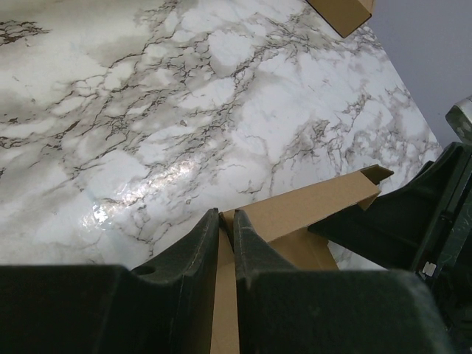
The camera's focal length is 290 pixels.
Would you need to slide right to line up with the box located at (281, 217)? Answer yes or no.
yes
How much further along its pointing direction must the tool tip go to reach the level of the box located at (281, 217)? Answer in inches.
approximately 0.3 inches
